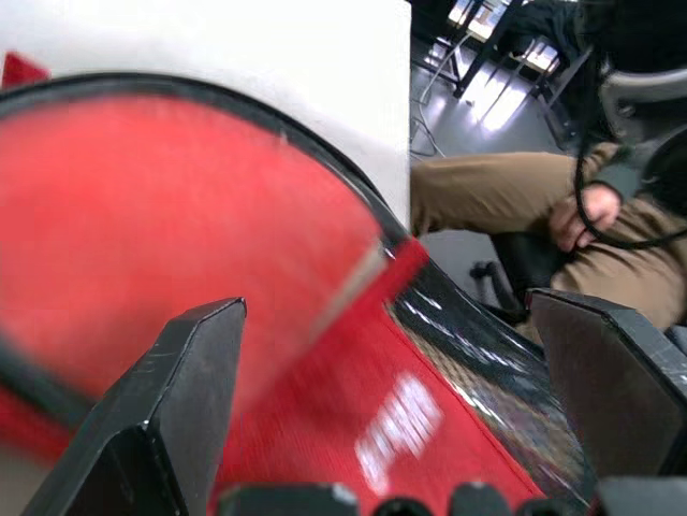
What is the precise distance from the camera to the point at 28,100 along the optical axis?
0.173 metres

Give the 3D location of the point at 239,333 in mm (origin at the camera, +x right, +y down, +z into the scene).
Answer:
(-25, 18, 101)

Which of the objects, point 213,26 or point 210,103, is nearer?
point 210,103

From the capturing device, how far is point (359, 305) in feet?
0.537

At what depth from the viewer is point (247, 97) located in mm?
223

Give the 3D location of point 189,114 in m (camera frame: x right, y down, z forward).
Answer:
(-0.075, -0.070, 0.204)

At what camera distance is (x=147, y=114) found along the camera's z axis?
19.4 cm

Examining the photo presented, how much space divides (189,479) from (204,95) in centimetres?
19.5

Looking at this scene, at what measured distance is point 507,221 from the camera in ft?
2.790

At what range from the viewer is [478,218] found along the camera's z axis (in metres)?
0.856

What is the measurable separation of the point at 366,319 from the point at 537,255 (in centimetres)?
78.3

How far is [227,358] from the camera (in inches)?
3.51

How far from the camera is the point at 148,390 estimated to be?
62mm

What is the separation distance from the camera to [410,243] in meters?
0.187

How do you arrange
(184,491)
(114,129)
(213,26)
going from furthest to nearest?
(213,26), (114,129), (184,491)

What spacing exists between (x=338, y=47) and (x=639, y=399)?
37.3cm

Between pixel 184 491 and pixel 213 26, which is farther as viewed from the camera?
pixel 213 26

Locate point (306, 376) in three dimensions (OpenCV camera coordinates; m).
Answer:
(-0.013, 0.040, 0.144)

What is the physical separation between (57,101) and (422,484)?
0.205 m

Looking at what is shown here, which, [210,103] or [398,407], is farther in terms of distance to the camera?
[210,103]

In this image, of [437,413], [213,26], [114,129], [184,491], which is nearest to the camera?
[184,491]

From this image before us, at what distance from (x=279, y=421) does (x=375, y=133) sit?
226mm

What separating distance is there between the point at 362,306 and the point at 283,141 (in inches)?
3.96
